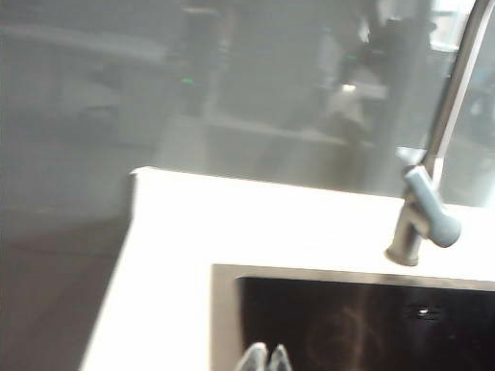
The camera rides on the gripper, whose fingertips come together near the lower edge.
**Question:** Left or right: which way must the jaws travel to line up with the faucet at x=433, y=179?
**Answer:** right

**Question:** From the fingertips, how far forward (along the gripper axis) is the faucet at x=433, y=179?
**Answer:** around 39.2 centimetres

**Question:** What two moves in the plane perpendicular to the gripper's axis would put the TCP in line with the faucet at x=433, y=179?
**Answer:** right: 14.9 centimetres and down: 15.9 centimetres

